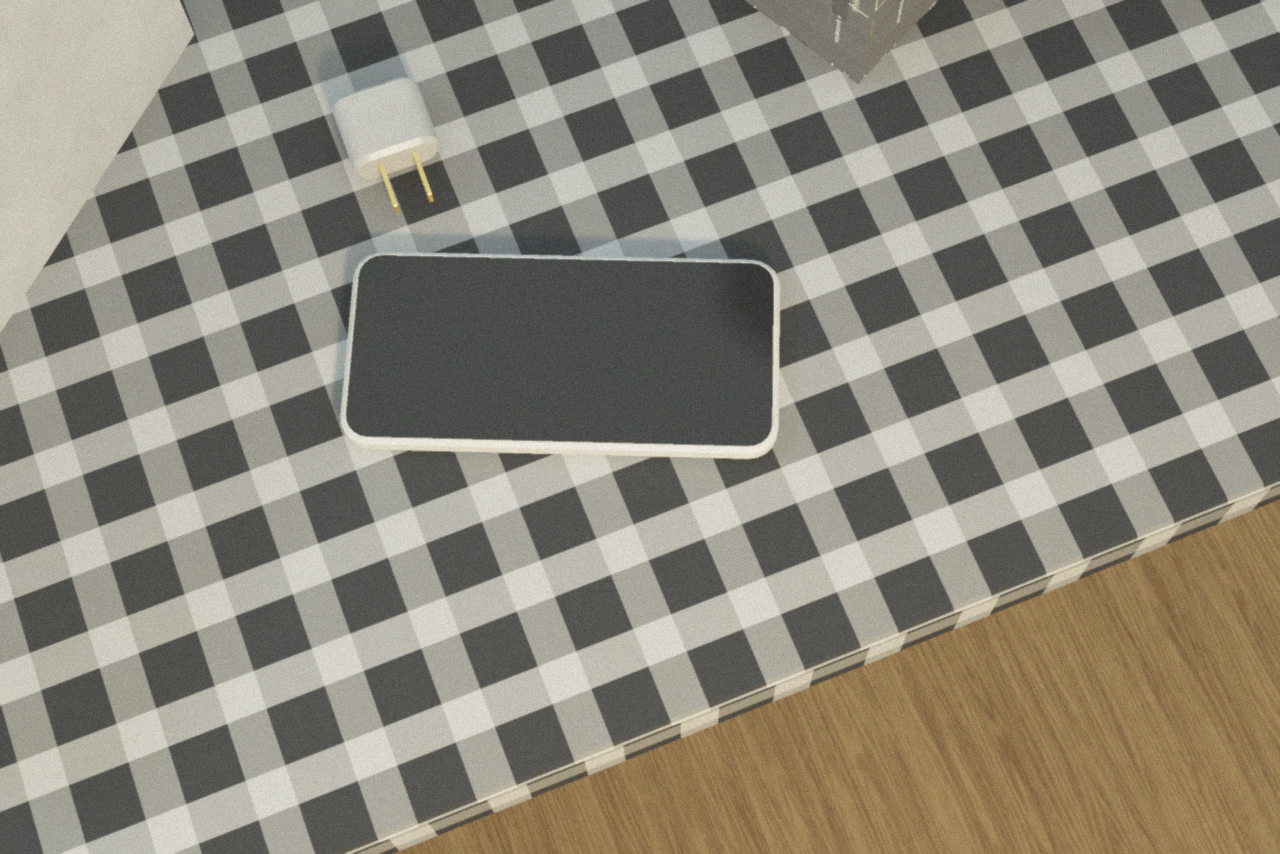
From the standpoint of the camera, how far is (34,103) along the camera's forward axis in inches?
25.92

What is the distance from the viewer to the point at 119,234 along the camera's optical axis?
0.714 meters

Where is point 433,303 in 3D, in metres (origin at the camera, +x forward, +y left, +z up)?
(0.692, 0.072, 0.043)

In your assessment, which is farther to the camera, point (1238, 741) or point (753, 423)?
point (1238, 741)

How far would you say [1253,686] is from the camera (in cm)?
144.0

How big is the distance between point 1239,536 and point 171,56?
0.994 m

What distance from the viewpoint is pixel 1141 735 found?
1430mm

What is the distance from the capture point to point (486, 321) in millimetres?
690

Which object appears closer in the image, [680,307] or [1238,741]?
[680,307]

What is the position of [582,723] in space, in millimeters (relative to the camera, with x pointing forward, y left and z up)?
(648, 19, -96)

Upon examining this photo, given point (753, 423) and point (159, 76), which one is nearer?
point (753, 423)

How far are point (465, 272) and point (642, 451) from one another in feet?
0.297

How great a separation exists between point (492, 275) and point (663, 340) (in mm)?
65

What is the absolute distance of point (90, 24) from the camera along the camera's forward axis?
67.0 cm

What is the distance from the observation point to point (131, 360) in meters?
0.696

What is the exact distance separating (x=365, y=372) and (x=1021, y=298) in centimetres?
23.0

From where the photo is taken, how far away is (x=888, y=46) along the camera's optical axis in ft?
2.385
